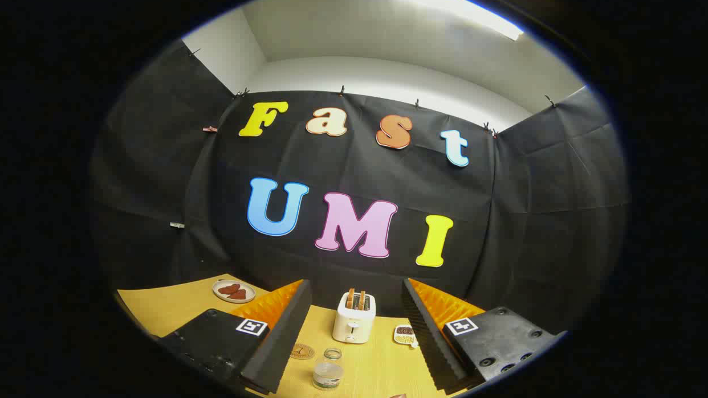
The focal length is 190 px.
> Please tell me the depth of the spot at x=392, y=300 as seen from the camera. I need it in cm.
74.8 cm
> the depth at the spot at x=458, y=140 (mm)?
947 mm
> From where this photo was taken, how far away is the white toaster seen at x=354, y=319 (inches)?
16.7 in
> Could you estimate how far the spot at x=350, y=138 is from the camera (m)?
0.936 m
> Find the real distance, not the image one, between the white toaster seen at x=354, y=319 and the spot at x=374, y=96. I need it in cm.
134.9 cm
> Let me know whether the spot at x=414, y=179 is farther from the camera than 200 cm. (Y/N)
N
